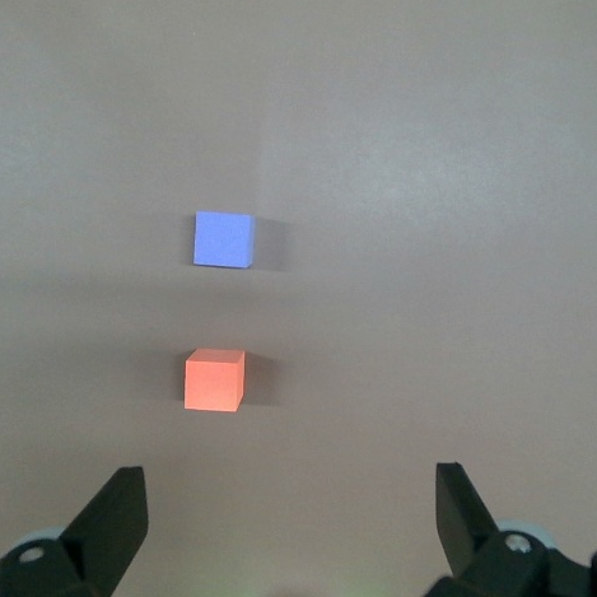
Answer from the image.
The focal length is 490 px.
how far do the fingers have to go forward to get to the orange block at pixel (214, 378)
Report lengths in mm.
Something like 415mm.
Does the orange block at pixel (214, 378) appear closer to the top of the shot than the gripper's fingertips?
Yes.
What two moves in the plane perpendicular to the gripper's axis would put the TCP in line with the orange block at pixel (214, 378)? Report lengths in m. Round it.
Shift 0.12m to the left and 0.09m down.
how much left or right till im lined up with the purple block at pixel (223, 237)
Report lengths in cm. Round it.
Approximately 10cm to the left.
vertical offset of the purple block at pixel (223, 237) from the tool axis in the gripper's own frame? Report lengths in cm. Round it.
The gripper should go 8cm up.
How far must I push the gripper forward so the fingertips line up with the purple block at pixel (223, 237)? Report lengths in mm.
406mm.
